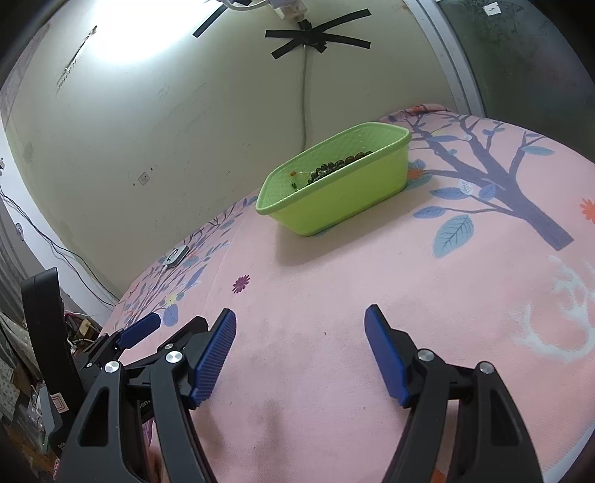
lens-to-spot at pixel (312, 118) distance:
16.3 inches
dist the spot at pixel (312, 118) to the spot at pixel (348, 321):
16.6 inches
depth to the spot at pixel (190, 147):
17.2 inches
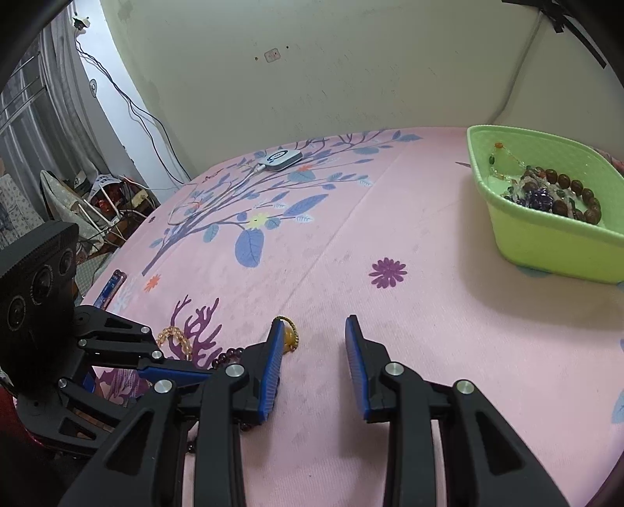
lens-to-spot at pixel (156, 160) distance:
26.0 inches
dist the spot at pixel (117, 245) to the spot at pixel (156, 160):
13.0 inches
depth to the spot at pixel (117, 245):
24.5 inches
